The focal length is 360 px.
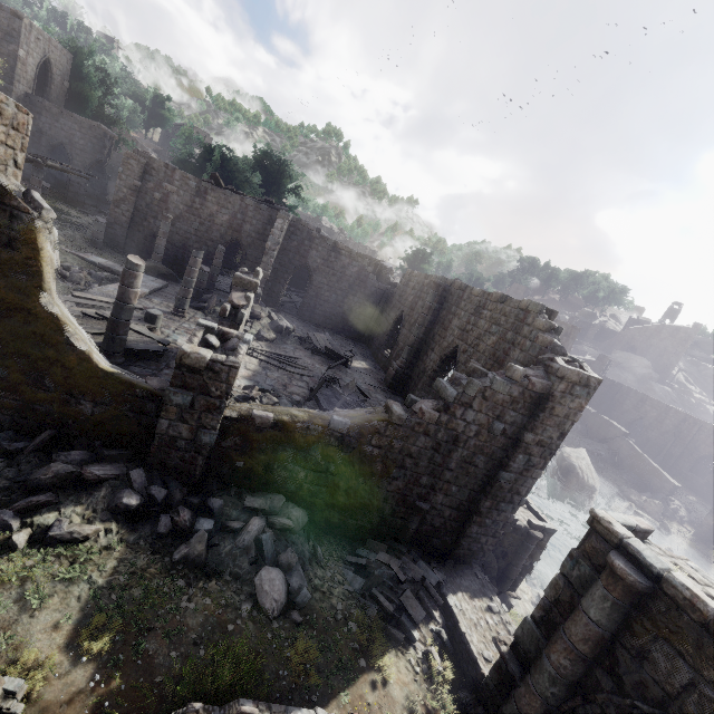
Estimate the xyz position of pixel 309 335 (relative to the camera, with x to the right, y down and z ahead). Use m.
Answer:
(-2.95, -1.35, 22.19)

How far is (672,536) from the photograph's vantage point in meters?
28.5

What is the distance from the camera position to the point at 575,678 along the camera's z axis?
6539mm

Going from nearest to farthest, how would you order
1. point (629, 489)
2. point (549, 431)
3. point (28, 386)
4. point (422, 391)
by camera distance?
1. point (28, 386)
2. point (549, 431)
3. point (422, 391)
4. point (629, 489)

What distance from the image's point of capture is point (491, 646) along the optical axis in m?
9.39

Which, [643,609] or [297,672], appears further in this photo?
[297,672]

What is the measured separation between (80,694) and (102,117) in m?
46.6

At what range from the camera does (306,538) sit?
9805 millimetres

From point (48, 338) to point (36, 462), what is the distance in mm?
2770

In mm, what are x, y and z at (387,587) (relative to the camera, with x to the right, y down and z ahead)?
(837, 6287, 9742)

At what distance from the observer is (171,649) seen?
6246 millimetres

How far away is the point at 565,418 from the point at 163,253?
78.5 ft

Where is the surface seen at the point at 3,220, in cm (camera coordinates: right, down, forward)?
(-701, -271, 709)

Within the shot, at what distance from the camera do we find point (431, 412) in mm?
10203

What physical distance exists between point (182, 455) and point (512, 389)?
360 inches

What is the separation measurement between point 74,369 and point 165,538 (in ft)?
14.2

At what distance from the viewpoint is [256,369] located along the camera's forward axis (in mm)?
15141

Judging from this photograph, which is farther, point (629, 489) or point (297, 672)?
point (629, 489)

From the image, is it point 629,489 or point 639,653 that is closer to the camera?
point 639,653

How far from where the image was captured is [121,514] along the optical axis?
775 centimetres

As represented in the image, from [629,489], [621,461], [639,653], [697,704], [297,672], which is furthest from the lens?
[621,461]

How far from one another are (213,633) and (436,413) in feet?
23.3

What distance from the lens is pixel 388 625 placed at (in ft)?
29.5
